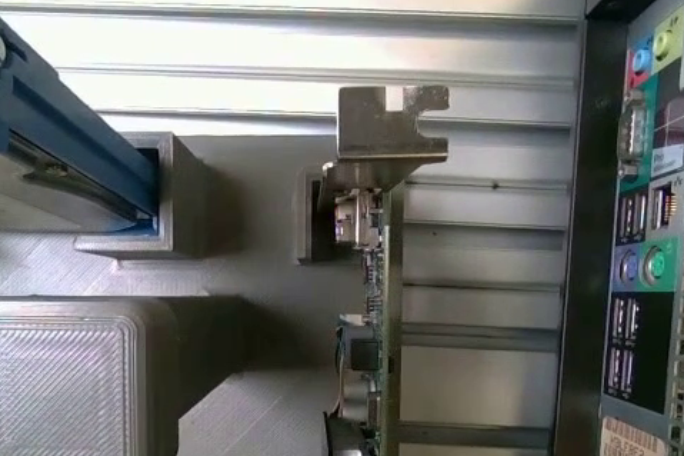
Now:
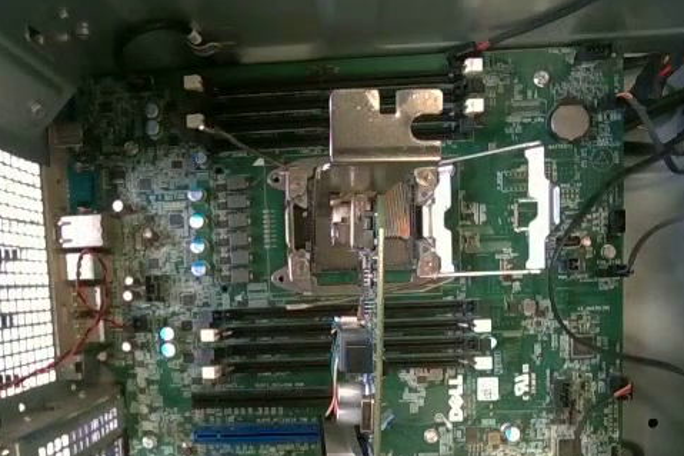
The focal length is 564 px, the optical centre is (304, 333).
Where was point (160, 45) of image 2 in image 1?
out of view
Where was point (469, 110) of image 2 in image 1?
out of view
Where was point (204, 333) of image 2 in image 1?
out of view
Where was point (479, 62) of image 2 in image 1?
out of view
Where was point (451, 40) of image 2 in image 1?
out of view
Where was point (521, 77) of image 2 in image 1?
out of view
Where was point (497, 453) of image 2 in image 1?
out of view
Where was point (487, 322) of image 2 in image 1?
out of view
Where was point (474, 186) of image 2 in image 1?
out of view
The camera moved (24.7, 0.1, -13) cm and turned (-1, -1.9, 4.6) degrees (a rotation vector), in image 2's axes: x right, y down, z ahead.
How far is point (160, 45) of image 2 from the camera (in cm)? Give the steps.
Match in image 1: out of view, so can't triangulate
Estimated depth: about 28.2 cm
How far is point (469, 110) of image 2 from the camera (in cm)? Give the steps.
Match in image 1: out of view, so can't triangulate
Estimated depth: about 28.5 cm
